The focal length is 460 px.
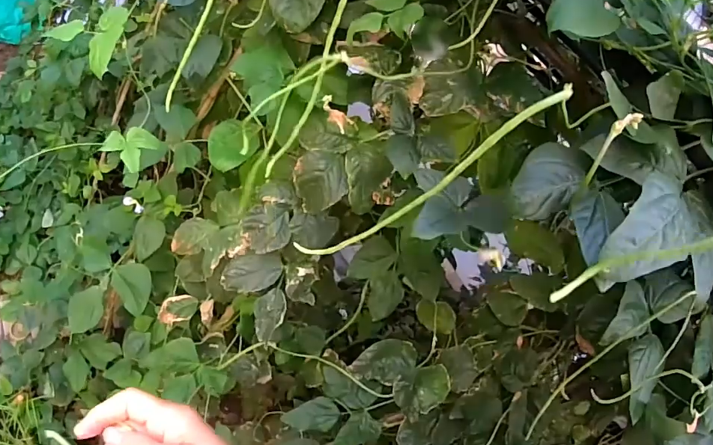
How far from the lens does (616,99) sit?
12.15 inches

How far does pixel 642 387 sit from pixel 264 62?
59.2 centimetres

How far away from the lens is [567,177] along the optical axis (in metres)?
0.360

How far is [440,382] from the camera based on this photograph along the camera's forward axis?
0.636m

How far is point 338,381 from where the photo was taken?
0.692 metres

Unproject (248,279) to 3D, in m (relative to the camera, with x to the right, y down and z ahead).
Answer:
(-0.166, 0.088, 0.689)

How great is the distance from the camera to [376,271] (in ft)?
2.322

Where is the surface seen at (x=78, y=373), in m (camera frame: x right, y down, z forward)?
(-0.715, 0.383, 0.989)

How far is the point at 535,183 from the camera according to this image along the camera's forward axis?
363 mm

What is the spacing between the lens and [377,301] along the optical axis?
0.692 meters

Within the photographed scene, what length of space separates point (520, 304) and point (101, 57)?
67.1 centimetres

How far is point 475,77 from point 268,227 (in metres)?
0.354

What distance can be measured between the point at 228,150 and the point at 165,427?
495 mm

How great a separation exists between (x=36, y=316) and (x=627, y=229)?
1.369 metres

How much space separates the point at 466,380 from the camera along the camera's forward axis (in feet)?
2.067

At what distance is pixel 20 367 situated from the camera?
1.024m

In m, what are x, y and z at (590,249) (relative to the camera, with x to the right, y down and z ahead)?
(0.174, 0.013, 0.307)
